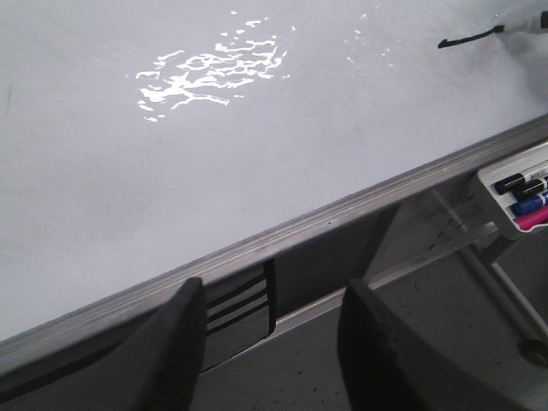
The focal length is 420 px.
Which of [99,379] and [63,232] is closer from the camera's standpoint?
[99,379]

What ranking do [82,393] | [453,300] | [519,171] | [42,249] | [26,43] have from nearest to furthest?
[82,393] < [26,43] < [42,249] < [519,171] < [453,300]

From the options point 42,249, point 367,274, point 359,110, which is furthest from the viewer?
point 367,274

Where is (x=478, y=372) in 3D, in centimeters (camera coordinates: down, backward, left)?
(44.8, -104.1, -49.7)

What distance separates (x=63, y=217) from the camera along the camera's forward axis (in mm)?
239

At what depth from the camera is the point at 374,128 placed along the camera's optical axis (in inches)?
11.67

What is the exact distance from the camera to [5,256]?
23.5 centimetres

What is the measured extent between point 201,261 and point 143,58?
13.0cm

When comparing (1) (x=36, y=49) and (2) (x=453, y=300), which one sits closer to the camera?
(1) (x=36, y=49)

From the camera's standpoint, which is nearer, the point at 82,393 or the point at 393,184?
the point at 82,393

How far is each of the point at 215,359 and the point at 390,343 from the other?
56.0 centimetres

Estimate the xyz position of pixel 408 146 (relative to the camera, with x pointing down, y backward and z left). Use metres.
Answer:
(-0.030, -0.311, -0.098)

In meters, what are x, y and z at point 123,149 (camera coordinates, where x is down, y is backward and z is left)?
(-0.022, -0.238, 0.085)

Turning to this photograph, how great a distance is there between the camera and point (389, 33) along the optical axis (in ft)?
0.917

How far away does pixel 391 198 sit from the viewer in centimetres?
31.3

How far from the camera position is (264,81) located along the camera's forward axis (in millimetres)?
258

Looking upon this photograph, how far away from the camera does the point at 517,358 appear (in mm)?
1060

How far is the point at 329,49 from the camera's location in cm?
26.7

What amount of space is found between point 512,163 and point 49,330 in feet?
1.645

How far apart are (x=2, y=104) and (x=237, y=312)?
1.066 feet

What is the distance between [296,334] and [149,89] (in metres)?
0.965

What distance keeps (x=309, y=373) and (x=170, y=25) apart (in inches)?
38.69

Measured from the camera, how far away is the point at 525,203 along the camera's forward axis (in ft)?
1.576
